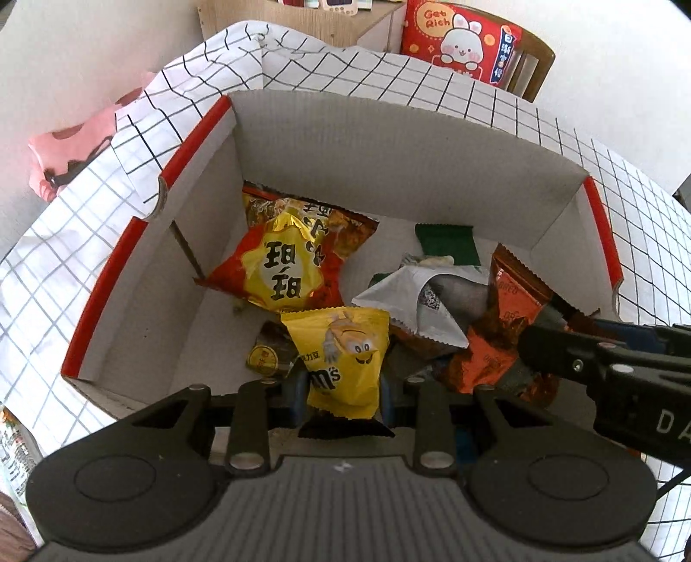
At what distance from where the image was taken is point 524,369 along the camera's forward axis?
13.3 cm

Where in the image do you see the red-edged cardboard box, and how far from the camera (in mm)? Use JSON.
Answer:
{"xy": [389, 130], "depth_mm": 205}

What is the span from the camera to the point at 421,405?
83 mm

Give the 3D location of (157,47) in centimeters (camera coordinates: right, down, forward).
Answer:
(-35.2, -45.5, 41.0)

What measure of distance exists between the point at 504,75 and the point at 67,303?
1.15 m

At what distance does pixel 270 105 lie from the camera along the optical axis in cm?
19.9

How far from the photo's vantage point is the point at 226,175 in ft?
0.73

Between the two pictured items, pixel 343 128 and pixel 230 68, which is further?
pixel 230 68

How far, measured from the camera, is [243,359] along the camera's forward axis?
0.703 feet

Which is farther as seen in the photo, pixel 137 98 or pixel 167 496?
pixel 137 98

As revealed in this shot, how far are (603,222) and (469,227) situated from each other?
0.396 feet

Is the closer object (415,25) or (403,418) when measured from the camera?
(403,418)

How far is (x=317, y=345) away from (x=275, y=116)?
0.557ft

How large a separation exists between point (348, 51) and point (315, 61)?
0.236 ft

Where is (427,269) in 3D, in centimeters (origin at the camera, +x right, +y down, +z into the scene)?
(4.7, -1.0, 17.5)

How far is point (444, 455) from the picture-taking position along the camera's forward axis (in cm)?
5.9

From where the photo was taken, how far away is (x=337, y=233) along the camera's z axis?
218 mm

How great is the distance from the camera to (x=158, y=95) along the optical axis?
342mm
